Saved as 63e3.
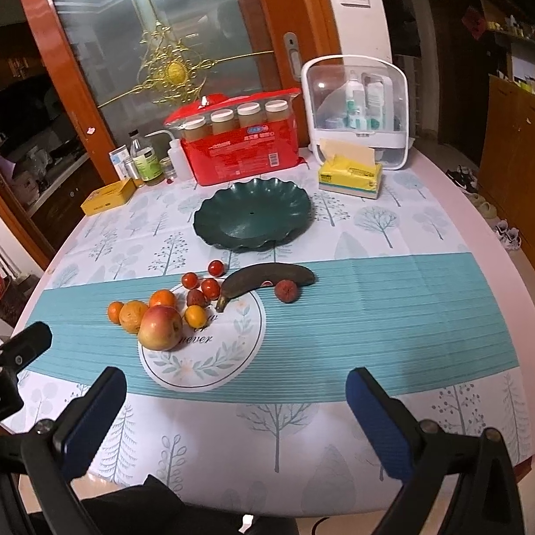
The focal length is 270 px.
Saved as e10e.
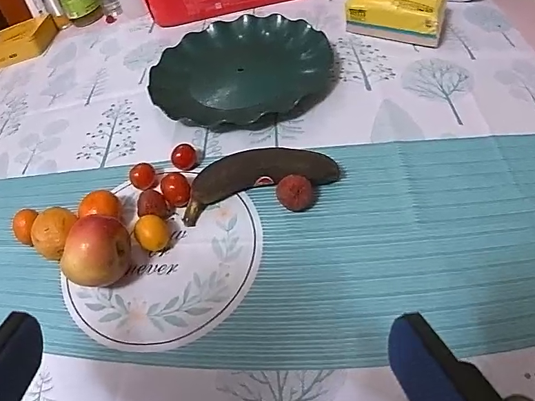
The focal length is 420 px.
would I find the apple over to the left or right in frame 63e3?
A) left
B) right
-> A)
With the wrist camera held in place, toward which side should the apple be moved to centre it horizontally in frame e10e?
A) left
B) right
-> B)
